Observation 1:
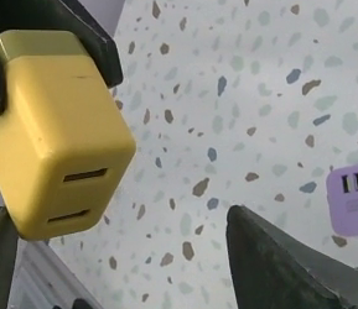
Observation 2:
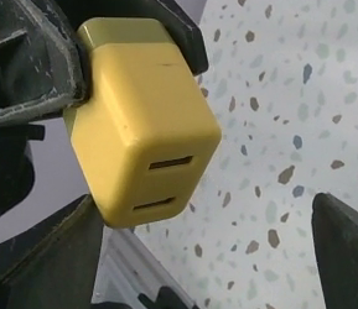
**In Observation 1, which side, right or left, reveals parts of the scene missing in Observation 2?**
right

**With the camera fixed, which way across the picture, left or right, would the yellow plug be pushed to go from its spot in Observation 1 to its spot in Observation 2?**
right

